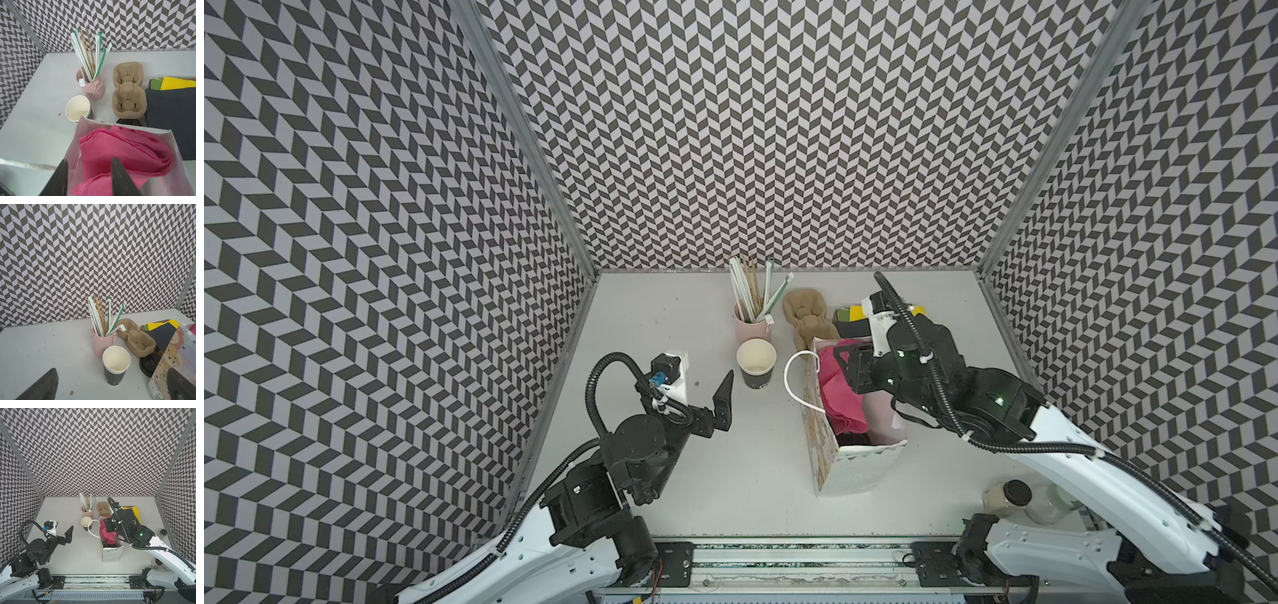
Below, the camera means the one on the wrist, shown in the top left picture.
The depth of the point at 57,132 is 45.0 cm.
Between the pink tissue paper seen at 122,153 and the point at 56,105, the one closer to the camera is the pink tissue paper seen at 122,153.
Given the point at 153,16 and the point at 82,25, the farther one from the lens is the point at 82,25.
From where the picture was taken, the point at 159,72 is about 47.0 cm away.
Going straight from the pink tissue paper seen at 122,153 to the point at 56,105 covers 44.8 cm.
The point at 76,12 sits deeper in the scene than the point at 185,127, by 17.8 cm.
